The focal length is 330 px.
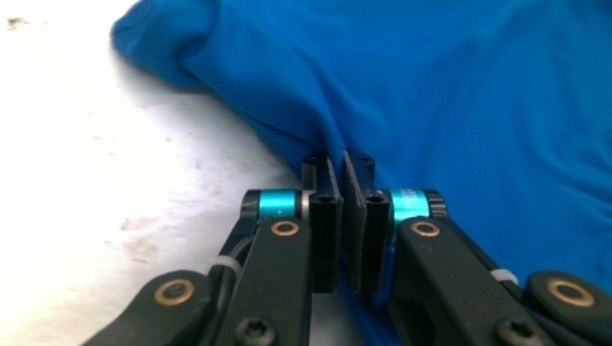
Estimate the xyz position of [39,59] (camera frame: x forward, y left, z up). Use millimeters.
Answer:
(115, 94, 40)

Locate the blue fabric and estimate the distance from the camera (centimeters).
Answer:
(438, 92), 15.1 centimeters

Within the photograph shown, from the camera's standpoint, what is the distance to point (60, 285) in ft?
0.27

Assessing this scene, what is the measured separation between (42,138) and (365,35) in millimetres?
135

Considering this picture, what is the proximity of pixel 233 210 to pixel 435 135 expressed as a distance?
8.7 cm

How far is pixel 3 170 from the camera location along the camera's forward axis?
0.308 feet

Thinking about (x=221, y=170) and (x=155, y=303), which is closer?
(x=155, y=303)

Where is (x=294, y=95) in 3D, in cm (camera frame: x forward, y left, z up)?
(10.1, 0.4, 2.4)

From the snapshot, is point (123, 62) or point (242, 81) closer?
point (242, 81)

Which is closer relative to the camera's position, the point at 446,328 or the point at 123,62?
the point at 446,328

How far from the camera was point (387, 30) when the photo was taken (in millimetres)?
162

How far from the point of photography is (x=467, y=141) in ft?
0.46

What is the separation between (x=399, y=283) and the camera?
74 millimetres

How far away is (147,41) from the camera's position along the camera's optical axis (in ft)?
0.33

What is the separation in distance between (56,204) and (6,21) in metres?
0.08

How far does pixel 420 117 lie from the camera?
137mm

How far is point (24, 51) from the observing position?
115mm

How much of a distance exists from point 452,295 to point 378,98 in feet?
0.31
